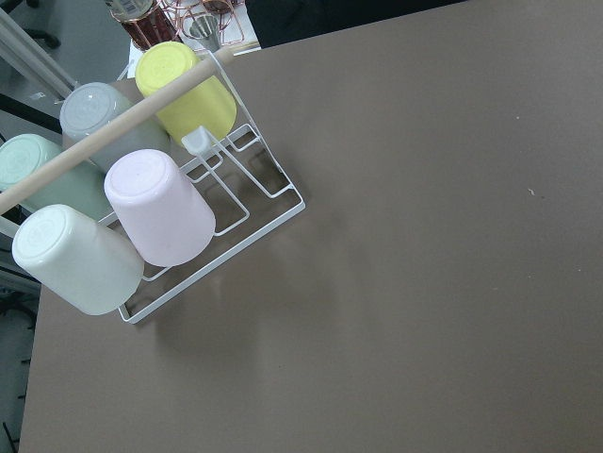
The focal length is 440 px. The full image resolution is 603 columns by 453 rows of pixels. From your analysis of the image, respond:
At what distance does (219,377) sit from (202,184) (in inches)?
8.53

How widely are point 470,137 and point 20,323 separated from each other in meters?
1.426

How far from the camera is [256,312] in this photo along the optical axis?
0.442 metres

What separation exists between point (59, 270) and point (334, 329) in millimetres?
240

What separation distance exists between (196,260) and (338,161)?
0.623ft

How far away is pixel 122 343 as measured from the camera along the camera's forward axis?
1.512 ft

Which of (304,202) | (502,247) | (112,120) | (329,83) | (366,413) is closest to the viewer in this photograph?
(112,120)

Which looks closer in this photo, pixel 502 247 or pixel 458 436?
pixel 458 436

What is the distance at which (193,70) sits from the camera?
1.120 ft

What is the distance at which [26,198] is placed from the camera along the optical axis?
346 millimetres

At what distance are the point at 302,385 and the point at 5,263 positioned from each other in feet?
3.587

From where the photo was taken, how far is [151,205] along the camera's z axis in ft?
1.085

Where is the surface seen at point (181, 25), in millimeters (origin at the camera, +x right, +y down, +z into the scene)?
(-189, -319, 688)

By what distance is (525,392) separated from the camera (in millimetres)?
364

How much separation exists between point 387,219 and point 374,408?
0.590 ft

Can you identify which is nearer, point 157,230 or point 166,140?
point 157,230

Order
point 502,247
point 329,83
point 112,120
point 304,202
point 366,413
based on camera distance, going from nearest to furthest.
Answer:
point 112,120 < point 366,413 < point 502,247 < point 304,202 < point 329,83

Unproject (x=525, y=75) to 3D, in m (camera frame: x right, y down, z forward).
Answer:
(0.242, -0.166, 0.473)

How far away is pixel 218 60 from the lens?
0.340 meters

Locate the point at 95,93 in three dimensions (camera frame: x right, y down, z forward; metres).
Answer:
(-0.176, -0.115, 0.373)

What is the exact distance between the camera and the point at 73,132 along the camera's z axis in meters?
0.365

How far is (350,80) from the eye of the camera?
521 mm

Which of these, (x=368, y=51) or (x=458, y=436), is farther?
(x=368, y=51)
